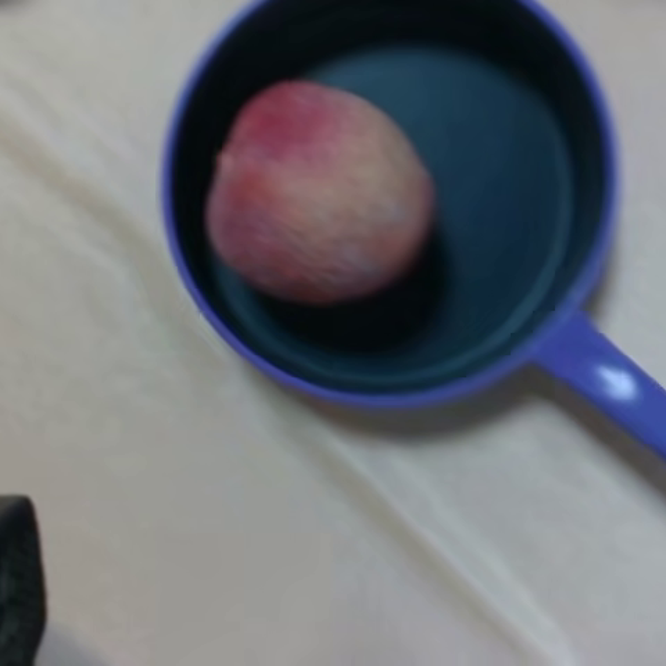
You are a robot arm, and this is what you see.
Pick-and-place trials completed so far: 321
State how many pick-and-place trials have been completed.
321 pick-and-place trials have been completed.

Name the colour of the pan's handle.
Blue-purple

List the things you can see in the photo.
A peach-like fruit in a blue pan, on a pale creased surface, with part of a dark object at the left edge.

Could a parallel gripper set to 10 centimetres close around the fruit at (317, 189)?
Yes.

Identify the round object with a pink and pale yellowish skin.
A peach, possibly a toy one

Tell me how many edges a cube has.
12 edges

